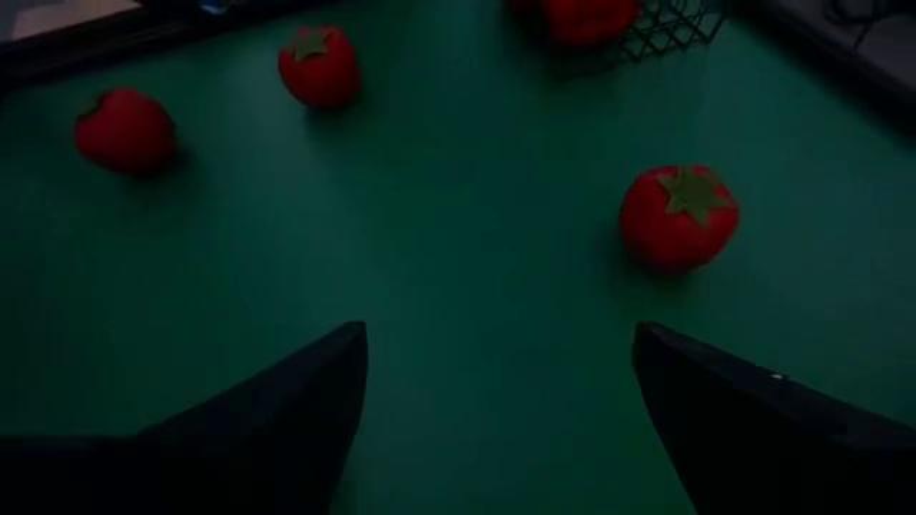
Input: Would the hand remain short of the round red tomato located at (125,130) following a 20 cm forward move along its axis?
Output: Yes
Input: Give the lateral move that would center the gripper on the round red tomato located at (125,130). Round it.
Output: 27 cm left
Input: image from the wrist: is it up or down to get on the round red tomato located at (125,130)
Output: Up
